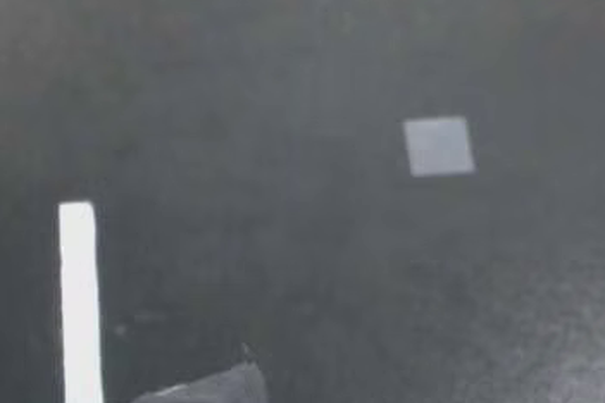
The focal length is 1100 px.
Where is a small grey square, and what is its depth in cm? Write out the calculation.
Position in the image: (438, 145)
Edge pixels: (407, 149), (469, 144)
Span in pixels = √((469 - 407)² + (149 - 144)²) = 62 px
Real span ≈ 1.8 cm
Depth = focal length · real span / span in pixels = 1100 · 1.8 / 62 = 31.9 cm
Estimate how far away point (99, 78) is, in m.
0.321
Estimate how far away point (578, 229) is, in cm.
32.0
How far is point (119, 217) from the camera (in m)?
0.308
